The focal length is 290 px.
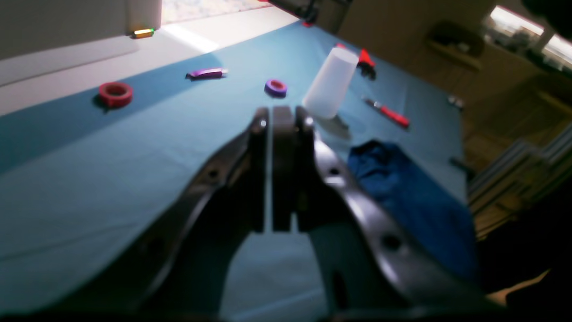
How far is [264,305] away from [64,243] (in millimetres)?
215

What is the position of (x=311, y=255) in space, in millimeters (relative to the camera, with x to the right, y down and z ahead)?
(32, 122, 374)

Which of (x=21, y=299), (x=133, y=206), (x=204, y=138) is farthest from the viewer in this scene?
(x=204, y=138)

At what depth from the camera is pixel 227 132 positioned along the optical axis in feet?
1.619

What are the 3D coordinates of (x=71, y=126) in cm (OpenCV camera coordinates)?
(-30.2, -4.8, 39.5)

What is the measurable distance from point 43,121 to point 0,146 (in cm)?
6.2

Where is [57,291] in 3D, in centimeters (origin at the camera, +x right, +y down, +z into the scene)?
(-21.0, 11.9, 25.9)

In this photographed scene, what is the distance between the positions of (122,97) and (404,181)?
51.1cm

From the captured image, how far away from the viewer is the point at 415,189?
53.4cm

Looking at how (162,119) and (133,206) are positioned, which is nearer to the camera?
(133,206)

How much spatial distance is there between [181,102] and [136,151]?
14.6 cm

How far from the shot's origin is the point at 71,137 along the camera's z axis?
382 mm

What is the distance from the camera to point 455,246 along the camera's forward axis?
463mm

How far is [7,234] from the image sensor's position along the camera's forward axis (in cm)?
27.7

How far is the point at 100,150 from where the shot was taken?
1.256 feet

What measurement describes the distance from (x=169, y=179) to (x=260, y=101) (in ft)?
0.923

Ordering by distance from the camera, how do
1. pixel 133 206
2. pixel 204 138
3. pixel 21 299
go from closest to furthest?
pixel 21 299 < pixel 133 206 < pixel 204 138

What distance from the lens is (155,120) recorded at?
0.459 m

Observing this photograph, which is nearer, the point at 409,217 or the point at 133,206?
the point at 133,206

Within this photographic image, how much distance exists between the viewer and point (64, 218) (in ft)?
1.004

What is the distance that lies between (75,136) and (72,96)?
97mm

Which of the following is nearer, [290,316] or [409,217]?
[290,316]

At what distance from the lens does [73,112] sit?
418 mm
